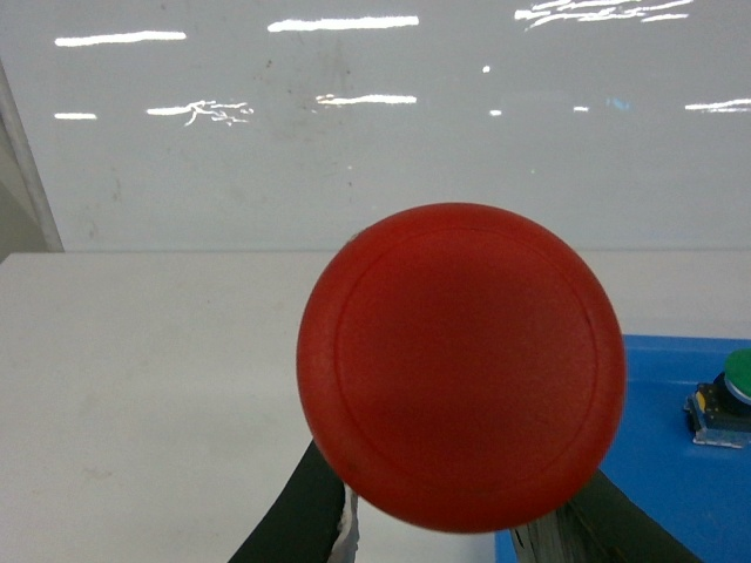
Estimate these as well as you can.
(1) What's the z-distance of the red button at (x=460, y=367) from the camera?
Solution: About 6.1 cm.
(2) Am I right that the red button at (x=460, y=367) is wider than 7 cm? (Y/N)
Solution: N.
